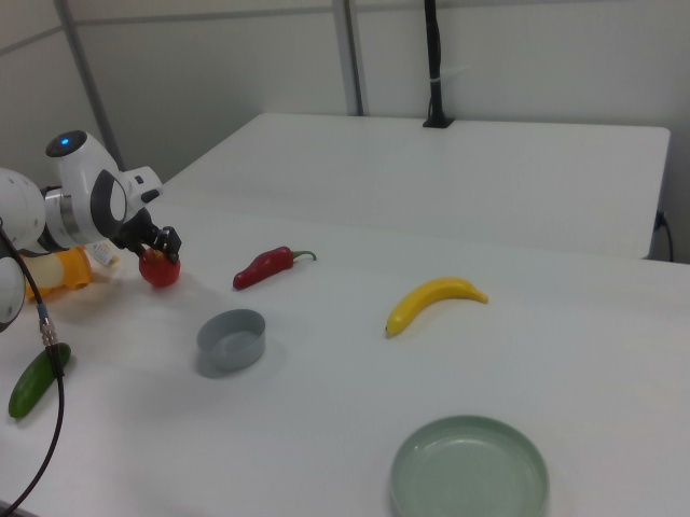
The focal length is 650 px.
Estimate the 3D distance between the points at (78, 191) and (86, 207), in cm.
3.1
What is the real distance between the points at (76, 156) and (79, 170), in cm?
2.2
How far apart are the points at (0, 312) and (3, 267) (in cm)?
4.6
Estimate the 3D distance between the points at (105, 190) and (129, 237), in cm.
18.8
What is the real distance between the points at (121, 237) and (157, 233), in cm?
6.6
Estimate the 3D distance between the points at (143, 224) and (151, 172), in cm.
9.8
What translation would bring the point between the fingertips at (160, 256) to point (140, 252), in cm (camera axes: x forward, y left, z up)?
-0.7, 3.8, 0.9
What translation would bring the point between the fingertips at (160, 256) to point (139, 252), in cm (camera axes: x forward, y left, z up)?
-1.1, 3.9, 0.9
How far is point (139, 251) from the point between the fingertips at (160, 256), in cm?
4.1
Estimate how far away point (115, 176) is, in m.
1.104
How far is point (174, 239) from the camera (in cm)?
125.8
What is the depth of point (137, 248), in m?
1.319
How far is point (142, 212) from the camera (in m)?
1.203
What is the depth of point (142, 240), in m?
1.244
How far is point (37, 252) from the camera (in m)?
1.050
